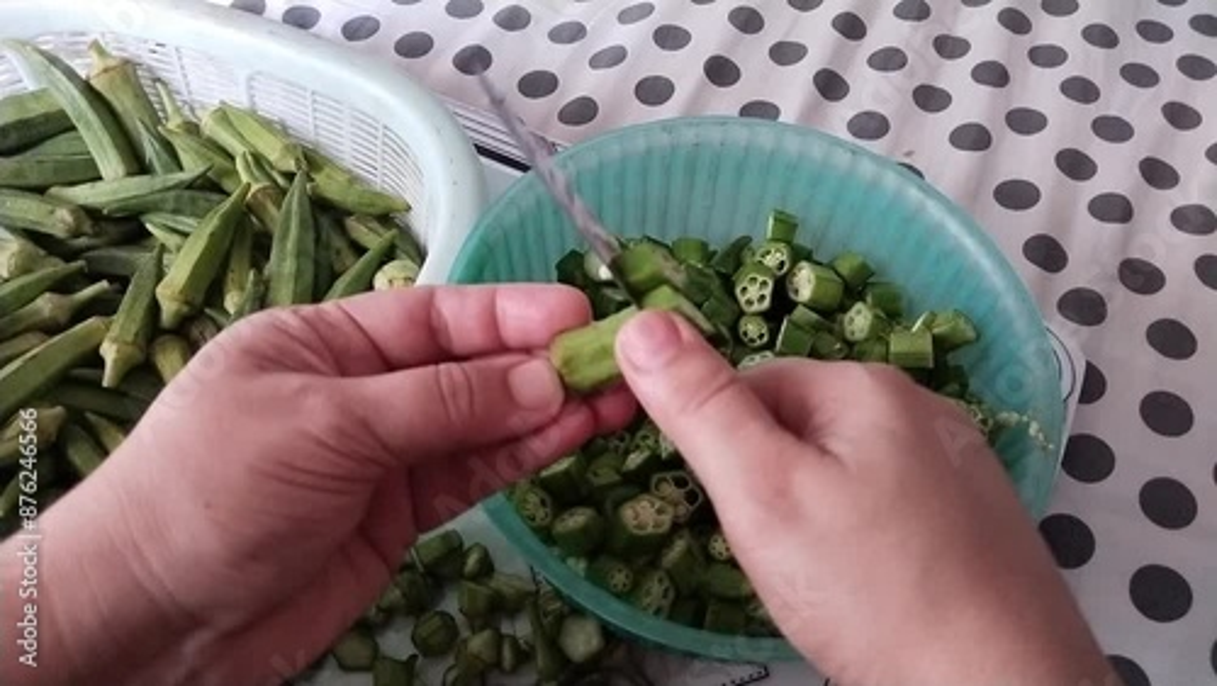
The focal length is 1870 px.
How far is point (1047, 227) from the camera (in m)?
0.905
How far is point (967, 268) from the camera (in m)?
0.807
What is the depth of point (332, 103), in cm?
88.7
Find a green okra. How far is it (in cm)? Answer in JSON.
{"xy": [200, 261], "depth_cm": 85.6}
